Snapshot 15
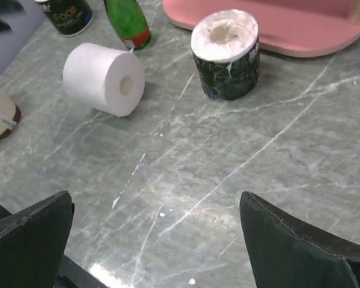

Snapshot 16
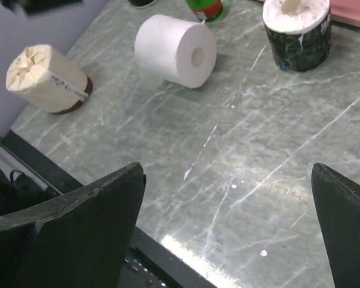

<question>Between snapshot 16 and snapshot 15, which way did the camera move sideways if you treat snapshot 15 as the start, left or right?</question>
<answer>Left.</answer>
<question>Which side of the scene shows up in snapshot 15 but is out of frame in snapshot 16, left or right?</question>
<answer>Right.</answer>
